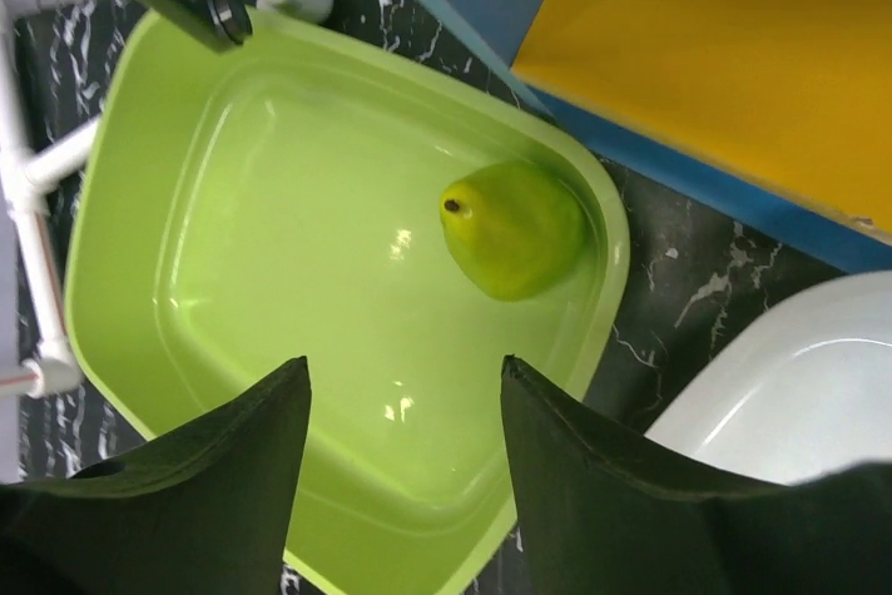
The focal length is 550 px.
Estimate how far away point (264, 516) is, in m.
0.102
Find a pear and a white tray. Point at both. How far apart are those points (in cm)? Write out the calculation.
Pear: pixel (510, 212), depth ~ 24.8 cm
White tray: pixel (813, 400), depth ~ 25.9 cm
Difference in the image plane ~ 17.3 cm
Depth difference = 25.9 - 24.8 = 1.1 cm
Straight-line distance = sqrt(difference in the image plane**2 + depth difference**2) = sqrt(17.3**2 + 1.1**2) = 17.3 cm
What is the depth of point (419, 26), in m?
0.346
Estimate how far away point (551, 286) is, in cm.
28.8
